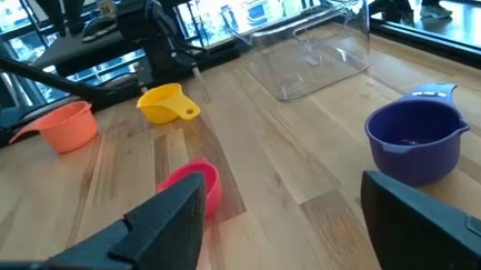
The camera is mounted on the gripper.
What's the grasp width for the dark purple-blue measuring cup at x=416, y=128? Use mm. 74
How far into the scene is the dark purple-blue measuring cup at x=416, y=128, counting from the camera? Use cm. 33.4
